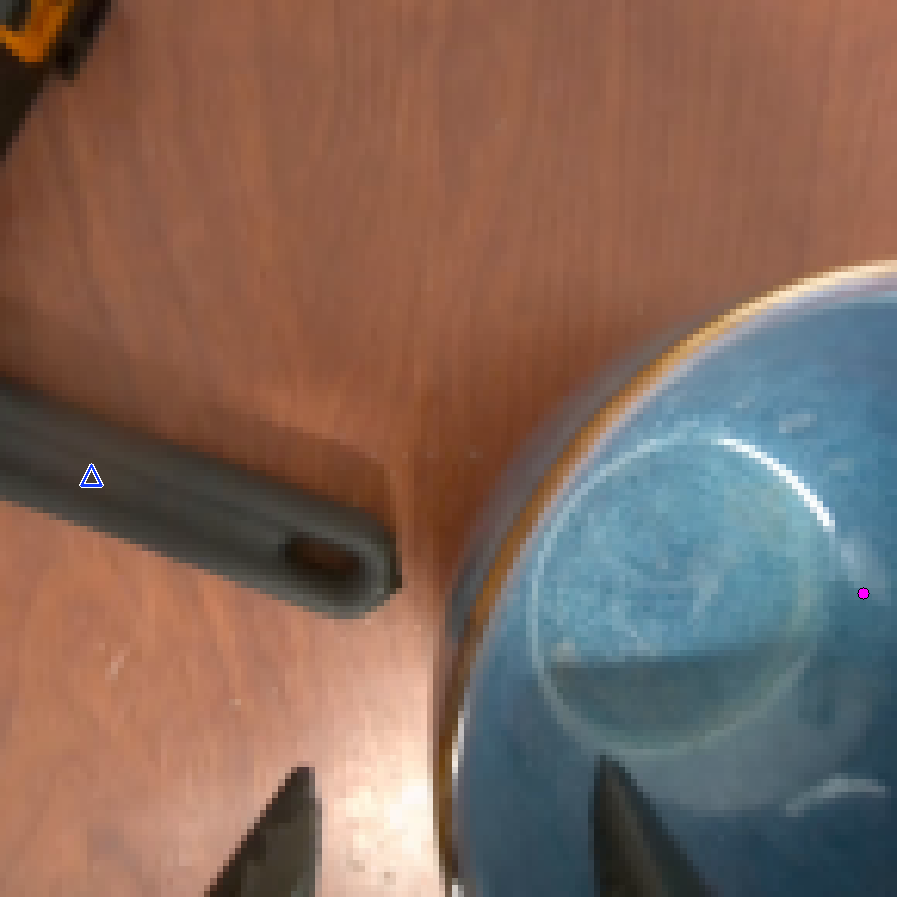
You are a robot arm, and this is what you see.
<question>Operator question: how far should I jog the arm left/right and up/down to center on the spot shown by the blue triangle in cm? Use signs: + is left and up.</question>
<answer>6.9, 3.5</answer>
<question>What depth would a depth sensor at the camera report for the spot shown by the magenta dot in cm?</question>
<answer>14.1</answer>
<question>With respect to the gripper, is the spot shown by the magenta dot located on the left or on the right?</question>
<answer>right</answer>
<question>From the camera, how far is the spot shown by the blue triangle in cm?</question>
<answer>11.1</answer>
